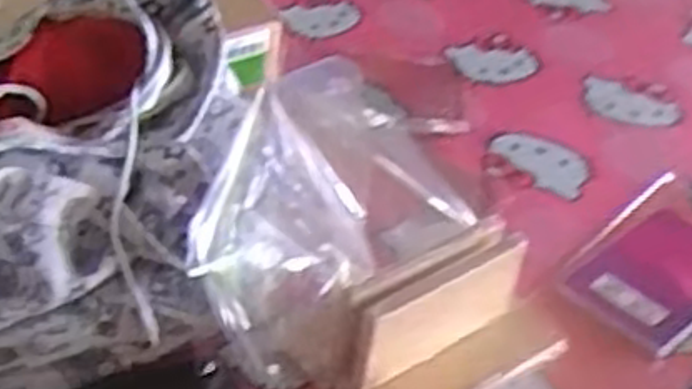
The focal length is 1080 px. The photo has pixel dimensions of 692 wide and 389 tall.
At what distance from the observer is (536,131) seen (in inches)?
35.51

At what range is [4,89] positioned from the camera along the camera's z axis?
0.643 metres

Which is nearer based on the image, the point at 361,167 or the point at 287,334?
the point at 287,334

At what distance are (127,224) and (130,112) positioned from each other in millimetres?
70

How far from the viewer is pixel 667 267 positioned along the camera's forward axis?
0.791 metres

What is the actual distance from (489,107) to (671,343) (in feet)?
0.924

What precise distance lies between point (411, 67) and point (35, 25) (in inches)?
15.38

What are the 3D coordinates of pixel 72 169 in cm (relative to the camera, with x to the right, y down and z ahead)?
(-16.8, -1.5, 64.9)

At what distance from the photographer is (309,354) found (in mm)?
668

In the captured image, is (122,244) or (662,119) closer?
(122,244)

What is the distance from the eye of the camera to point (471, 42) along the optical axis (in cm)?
100.7

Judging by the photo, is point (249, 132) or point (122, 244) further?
point (249, 132)

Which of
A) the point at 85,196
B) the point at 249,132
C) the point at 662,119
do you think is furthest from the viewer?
the point at 662,119

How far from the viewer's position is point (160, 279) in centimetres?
65.6

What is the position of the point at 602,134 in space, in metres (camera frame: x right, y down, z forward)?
(0.213, -0.050, 0.928)

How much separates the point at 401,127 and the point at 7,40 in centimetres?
34.1

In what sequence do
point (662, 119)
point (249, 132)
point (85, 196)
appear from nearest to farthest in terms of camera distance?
point (85, 196)
point (249, 132)
point (662, 119)

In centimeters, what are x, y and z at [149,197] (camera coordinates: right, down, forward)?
(-12.4, 0.2, 67.2)

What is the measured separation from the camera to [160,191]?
67.1cm

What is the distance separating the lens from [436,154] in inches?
34.25

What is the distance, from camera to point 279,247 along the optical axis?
695 mm

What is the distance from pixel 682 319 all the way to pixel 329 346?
0.243 meters

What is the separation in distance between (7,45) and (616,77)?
553mm
